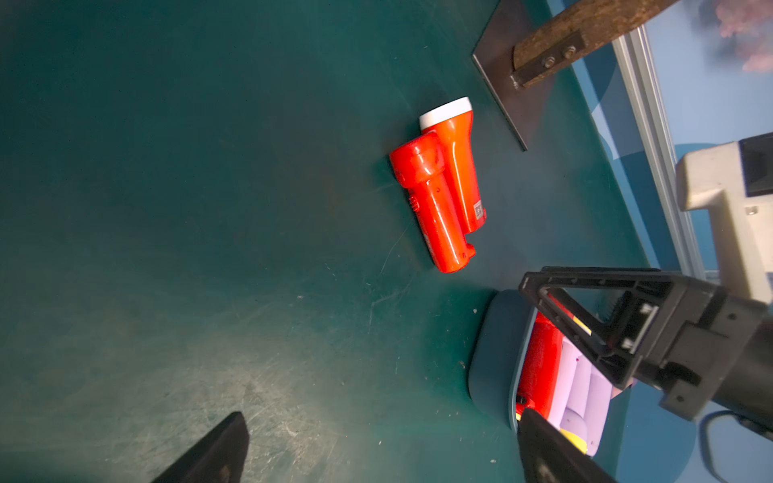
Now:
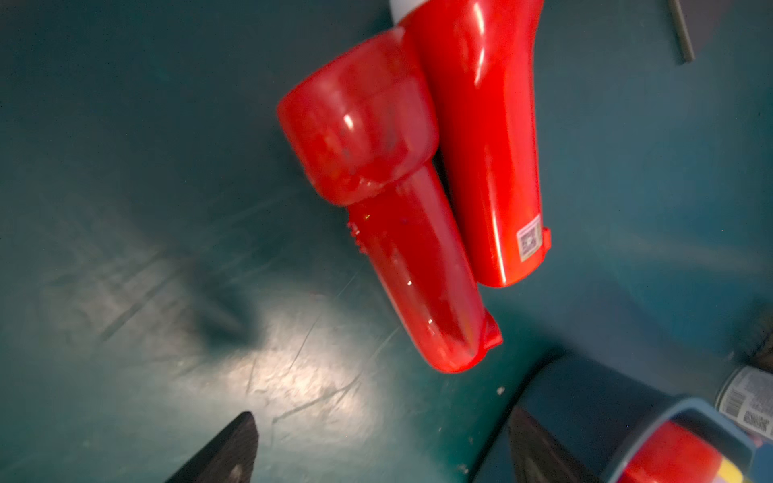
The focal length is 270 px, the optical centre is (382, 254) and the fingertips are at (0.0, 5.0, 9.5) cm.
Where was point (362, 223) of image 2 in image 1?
[419, 194]
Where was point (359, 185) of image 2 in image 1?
[420, 178]
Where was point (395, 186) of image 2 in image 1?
[433, 178]
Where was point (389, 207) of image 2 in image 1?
[430, 186]
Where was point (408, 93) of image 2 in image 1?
[437, 149]
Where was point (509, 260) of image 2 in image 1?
[471, 218]
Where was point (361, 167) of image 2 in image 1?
[422, 172]
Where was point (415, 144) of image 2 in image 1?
[438, 166]
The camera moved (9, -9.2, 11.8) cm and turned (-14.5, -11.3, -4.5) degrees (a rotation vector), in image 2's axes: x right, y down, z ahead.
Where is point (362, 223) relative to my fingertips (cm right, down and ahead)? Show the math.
Same point in image 1: (419, 194)
Lens distortion: small
With the camera's turn undone = (419, 194) rotated by (14.5, 11.3, 4.5) degrees = (491, 117)
Disparity in x = 491 - 362 = 129 px
Pixels from centre = 491 - 382 = 109 px
Depth = (focal length × move right - pixels from centre × move ahead) / disparity = (270 × 9 - 109 × 11.8) / 129 = (2430 - 1286.2) / 129 = 1143.8 / 129 = 8.9 cm
Right of the camera = (x - centre x) × depth / focal length = (362 - 382) × 8.9 / 270 = -0.7 cm
Down from the camera = (y - centre y) × depth / focal length = (223 - 254) × 8.9 / 270 = -1.0 cm
From the fingertips = (right, down, depth) - fingertips = (-0.7, -1.0, 8.9) - (0.0, 5.0, 9.5) = (-0.7, -6.0, -0.6) cm
Between the fingers? no
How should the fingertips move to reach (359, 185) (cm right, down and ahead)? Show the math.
Same point in image 1: (420, 178)
Lens distortion: small
With the camera's turn undone = (420, 178) rotated by (14.5, 11.3, 4.5) degrees = (495, 96)
Disparity in x = 495 - 359 = 136 px
Pixels from centre = 495 - 382 = 113 px
Depth = (focal length × move right - pixels from centre × move ahead) / disparity = (270 × 9 - 113 × 11.8) / 136 = (2430 - 1333.4) / 136 = 1096.6 / 136 = 8.1 cm
Right of the camera ≈ -0.7 cm
Down from the camera ≈ -1.9 cm
From the fingertips = (right, down, depth) - fingertips = (-0.7, -1.9, 8.1) - (0.0, 5.0, 9.5) = (-0.7, -6.9, -1.4) cm
Between the fingers? no
